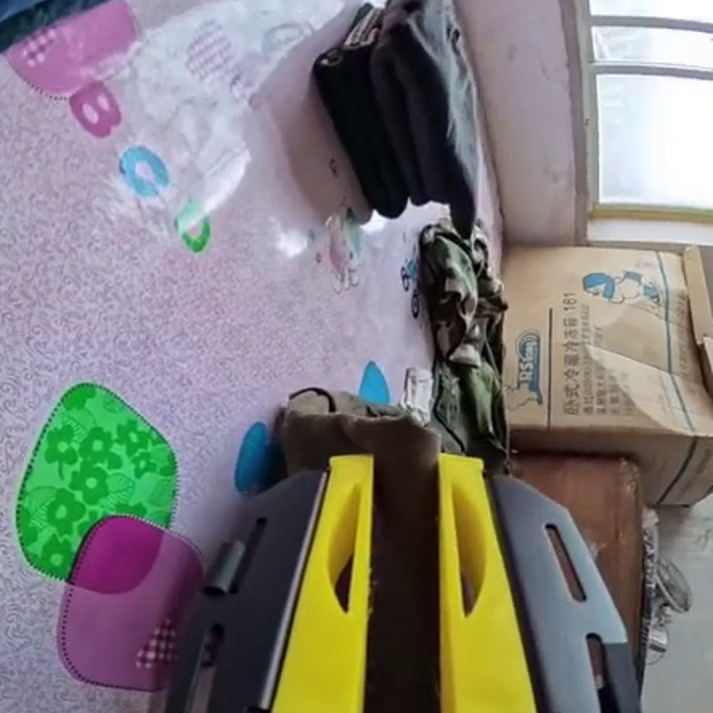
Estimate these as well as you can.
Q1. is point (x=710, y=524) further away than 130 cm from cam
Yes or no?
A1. yes

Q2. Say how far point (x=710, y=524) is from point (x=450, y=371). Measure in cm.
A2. 172.9 cm

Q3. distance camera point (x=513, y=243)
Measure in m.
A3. 2.447 m

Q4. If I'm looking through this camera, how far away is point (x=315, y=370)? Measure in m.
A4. 0.578 m

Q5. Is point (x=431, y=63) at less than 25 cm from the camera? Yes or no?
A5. no

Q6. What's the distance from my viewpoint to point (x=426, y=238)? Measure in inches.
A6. 40.7 in

